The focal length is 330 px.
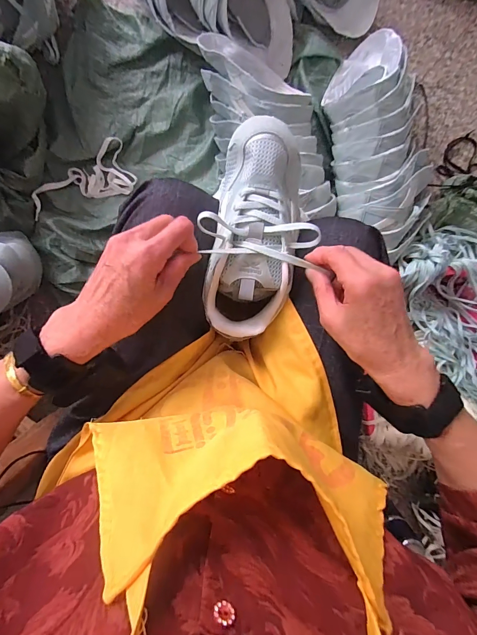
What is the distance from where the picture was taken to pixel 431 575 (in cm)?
22.3

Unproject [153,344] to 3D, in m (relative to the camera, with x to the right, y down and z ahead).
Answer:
(-0.094, 0.031, 0.363)

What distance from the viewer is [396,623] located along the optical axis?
0.197 meters

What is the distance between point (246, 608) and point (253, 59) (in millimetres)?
825

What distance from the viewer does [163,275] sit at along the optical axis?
0.305 metres

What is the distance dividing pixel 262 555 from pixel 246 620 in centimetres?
3.8

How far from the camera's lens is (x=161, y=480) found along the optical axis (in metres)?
0.235

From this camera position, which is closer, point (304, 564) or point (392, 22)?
point (304, 564)

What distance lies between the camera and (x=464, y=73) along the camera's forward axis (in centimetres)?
75.6

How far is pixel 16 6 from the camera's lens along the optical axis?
1.925ft

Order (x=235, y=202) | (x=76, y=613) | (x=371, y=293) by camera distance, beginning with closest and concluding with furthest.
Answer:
1. (x=76, y=613)
2. (x=371, y=293)
3. (x=235, y=202)

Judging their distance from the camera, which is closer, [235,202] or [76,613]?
[76,613]

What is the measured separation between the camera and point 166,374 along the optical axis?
14.43 inches

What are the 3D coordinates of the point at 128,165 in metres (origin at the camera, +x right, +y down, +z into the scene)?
(-0.251, -0.347, 0.745)

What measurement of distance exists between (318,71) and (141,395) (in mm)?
781

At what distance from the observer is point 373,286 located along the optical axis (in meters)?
0.279

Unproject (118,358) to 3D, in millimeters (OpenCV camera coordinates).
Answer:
(-123, 42, 335)

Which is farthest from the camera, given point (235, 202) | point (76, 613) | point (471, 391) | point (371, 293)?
point (471, 391)

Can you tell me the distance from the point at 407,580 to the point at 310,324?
0.233 meters

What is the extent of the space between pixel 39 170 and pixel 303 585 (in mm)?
839

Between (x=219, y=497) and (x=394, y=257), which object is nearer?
(x=219, y=497)

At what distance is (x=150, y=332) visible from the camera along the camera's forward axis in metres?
0.361

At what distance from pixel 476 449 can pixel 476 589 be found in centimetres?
10.3
